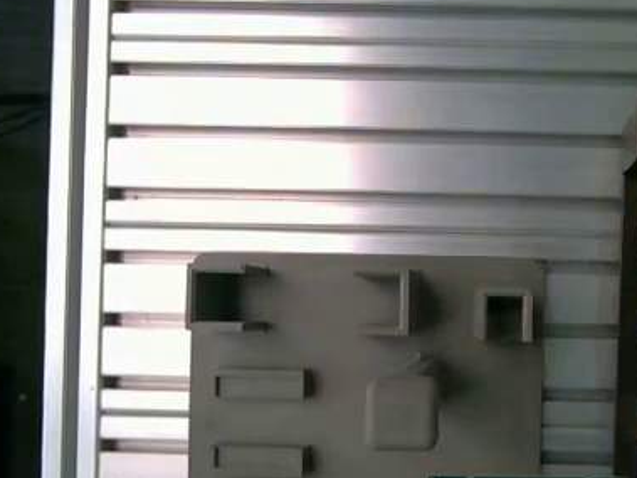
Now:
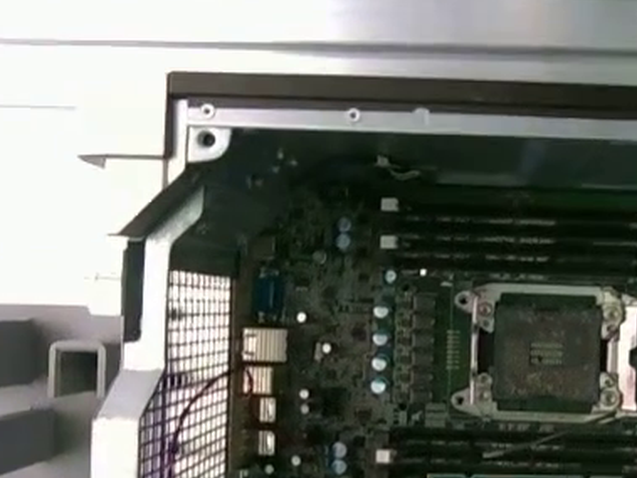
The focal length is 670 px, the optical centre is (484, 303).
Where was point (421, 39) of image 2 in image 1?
out of view
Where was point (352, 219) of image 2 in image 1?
out of view
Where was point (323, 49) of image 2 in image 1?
out of view
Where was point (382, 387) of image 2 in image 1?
out of view
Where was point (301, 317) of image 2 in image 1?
out of view
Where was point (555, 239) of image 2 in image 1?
out of view
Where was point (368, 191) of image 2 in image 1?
out of view
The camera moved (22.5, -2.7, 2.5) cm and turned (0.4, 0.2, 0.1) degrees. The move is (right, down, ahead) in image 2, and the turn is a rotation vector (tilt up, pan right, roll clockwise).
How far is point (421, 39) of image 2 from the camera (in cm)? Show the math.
Match in image 1: out of view, so can't triangulate
Estimated depth ≈ 39.6 cm
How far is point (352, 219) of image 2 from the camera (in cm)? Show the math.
Match in image 1: out of view, so can't triangulate
Estimated depth ≈ 37.1 cm
